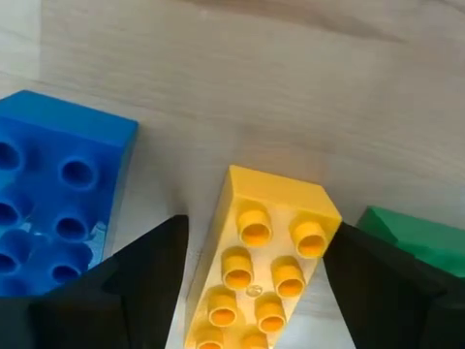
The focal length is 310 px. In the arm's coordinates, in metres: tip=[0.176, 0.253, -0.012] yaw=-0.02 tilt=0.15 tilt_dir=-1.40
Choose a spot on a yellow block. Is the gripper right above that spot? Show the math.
Yellow block: pixel (278, 219)
Going straight down, the gripper lands at: (256, 224)
Gap right in the picture ≈ 0.003 m
Gap up in the picture ≈ 0.018 m
Picture right, in the arm's axes = (cos(yaw), sin(yaw)) = (cos(-0.02), sin(-0.02)) = (1.000, -0.020)
Picture up, in the arm's axes = (-sin(yaw), cos(yaw)) = (0.020, 1.000)
Move = gap right * picture right + gap up * picture up = 0.003 * (1.000, -0.020) + 0.018 * (0.020, 1.000) = (0.003, 0.018) m
New position = tip + move = (0.176, 0.253) + (0.003, 0.018) = (0.179, 0.271) m
Length of the move = sqrt(0.003^2 + 0.018^2) = 0.018 m
Lined up (within 0.02 m)? 0.018 < 0.02, so yes
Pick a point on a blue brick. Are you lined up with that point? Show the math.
Blue brick: pixel (56, 144)
Going straight down, the gripper lands at: (256, 224)
Gap right in the picture ≈ -0.050 m
Gap up in the picture ≈ 0.040 m
Picture right, in the arm's axes = (cos(yaw), sin(yaw)) = (cos(-0.02), sin(-0.02)) = (1.000, -0.020)
Picture up, in the arm's axes = (-sin(yaw), cos(yaw)) = (0.020, 1.000)
Move = gap right * picture right + gap up * picture up = -0.050 * (1.000, -0.020) + 0.040 * (0.020, 1.000) = (-0.049, 0.041) m
New position = tip + move = (0.176, 0.253) + (-0.049, 0.041) = (0.127, 0.294) m
Length of the move = sqrt((-0.049)^2 + 0.041^2) = 0.064 m
Lined up (within 0.02 m)? 0.064 >= 0.02, so no
